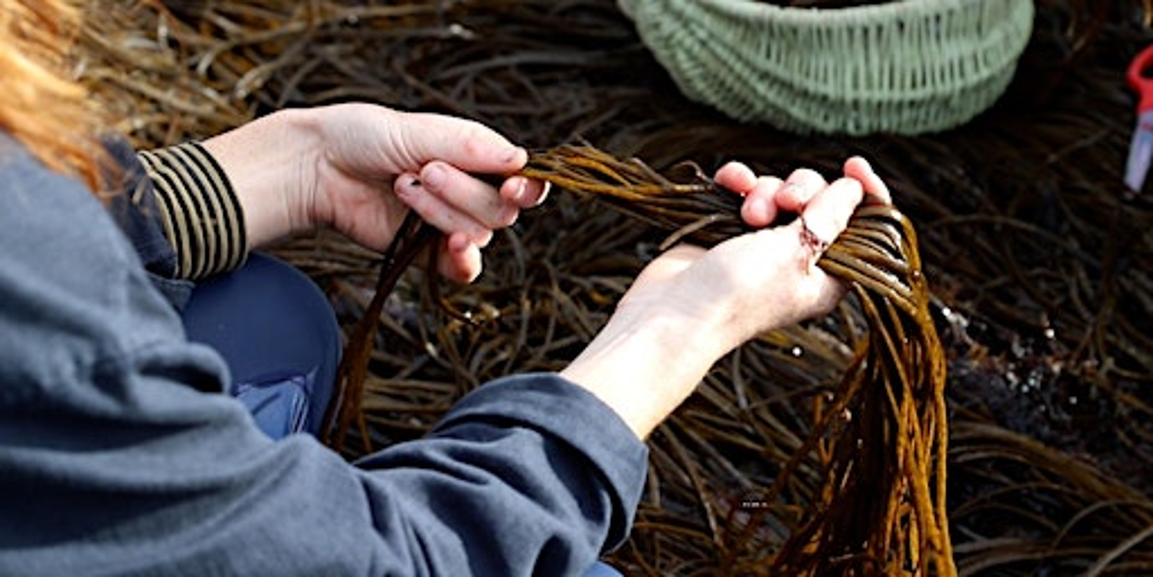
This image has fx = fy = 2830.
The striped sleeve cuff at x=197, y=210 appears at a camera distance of one hundred fifty-nine centimetres.
